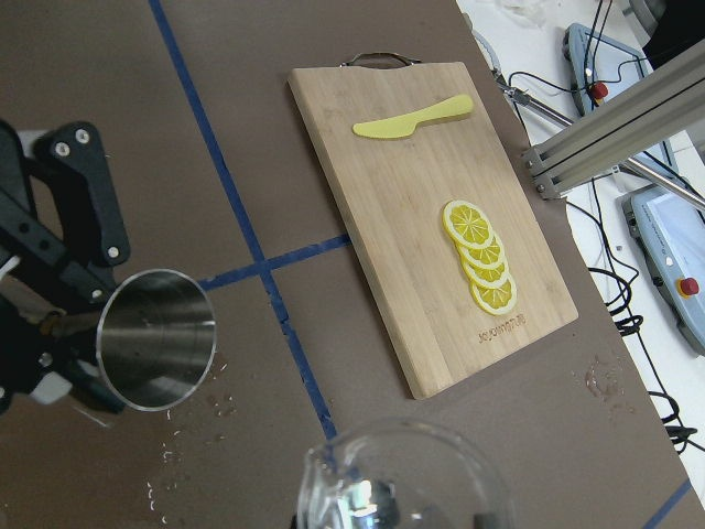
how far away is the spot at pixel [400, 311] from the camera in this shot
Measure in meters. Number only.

0.455

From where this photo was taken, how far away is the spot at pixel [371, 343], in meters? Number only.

0.452

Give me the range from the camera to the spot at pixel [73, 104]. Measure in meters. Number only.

0.392

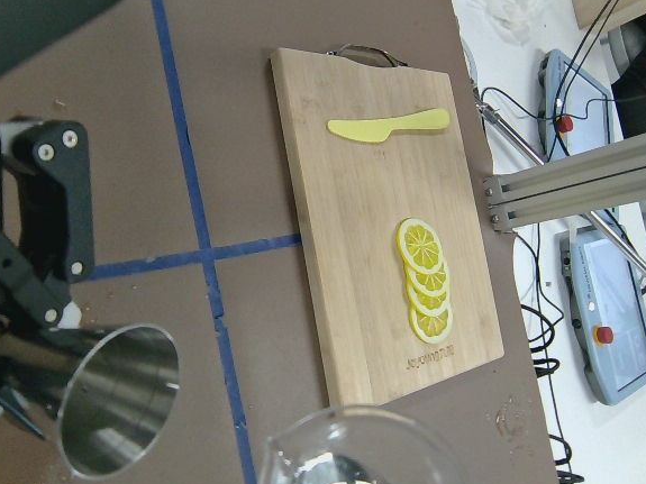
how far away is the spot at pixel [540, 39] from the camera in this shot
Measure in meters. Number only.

1.011

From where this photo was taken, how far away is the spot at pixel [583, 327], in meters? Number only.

0.881

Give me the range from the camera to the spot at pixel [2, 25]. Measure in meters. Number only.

0.075

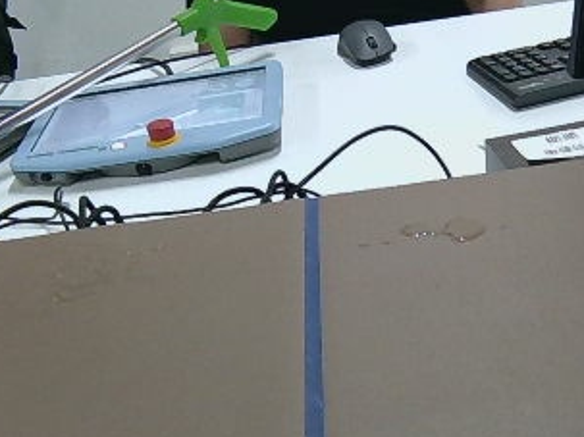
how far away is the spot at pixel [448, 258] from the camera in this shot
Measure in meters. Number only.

0.550

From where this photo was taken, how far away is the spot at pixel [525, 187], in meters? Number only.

0.613

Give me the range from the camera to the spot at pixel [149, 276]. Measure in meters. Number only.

0.591

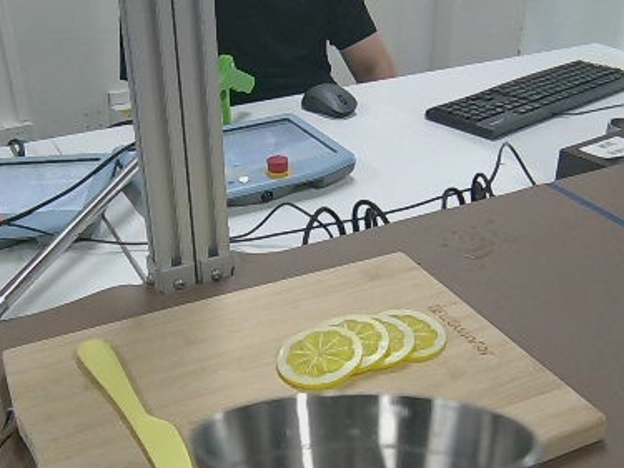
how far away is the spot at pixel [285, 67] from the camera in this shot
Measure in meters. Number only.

1.544

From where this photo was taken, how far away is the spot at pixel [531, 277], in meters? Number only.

0.655

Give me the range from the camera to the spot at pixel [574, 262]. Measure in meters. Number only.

0.677

